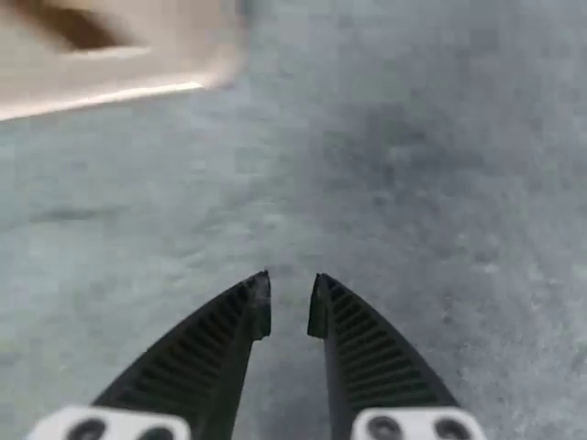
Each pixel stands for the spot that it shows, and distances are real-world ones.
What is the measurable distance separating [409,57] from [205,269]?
139 millimetres

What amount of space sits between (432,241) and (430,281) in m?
0.019

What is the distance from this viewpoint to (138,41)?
19.6 centimetres

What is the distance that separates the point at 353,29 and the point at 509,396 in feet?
0.627

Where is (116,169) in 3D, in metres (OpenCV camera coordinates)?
(-0.089, -0.025, 0.199)

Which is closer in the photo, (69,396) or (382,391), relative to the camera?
(382,391)

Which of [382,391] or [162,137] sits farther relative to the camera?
[162,137]

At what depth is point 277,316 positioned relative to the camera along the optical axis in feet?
0.655

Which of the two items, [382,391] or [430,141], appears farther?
[430,141]

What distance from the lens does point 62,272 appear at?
0.200m

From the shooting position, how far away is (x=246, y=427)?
0.204 m

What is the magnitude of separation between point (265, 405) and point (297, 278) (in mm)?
65

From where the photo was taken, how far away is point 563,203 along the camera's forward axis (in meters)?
0.196

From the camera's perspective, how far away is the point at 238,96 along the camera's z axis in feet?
0.646

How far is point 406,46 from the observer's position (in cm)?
19.3

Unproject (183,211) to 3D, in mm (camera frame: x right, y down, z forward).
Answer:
(-57, -4, 199)

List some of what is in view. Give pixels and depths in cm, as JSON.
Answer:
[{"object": "blurred basket wall", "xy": [110, 55], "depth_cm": 19.7}]

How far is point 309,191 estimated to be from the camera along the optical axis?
197 mm
